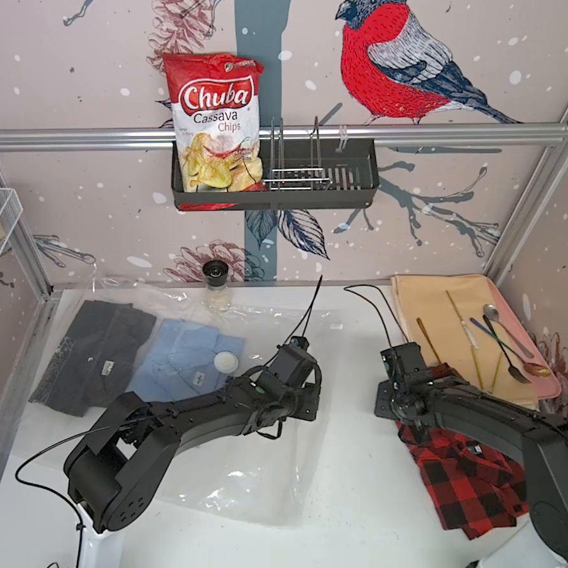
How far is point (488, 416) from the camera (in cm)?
58.1
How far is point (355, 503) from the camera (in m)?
0.870
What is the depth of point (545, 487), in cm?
47.8
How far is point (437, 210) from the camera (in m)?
1.156
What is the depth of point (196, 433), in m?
0.567
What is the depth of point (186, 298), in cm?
116.0
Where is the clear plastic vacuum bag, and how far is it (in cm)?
(168, 343), 105.3 cm
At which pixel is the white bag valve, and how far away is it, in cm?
(224, 361), 104.3 cm
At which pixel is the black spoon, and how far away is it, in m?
(515, 374), 1.050 m
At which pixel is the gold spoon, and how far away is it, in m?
(420, 327), 1.140 m
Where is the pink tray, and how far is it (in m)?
(536, 372), 1.035 m
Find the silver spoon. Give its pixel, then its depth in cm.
(491, 313), 115.7 cm
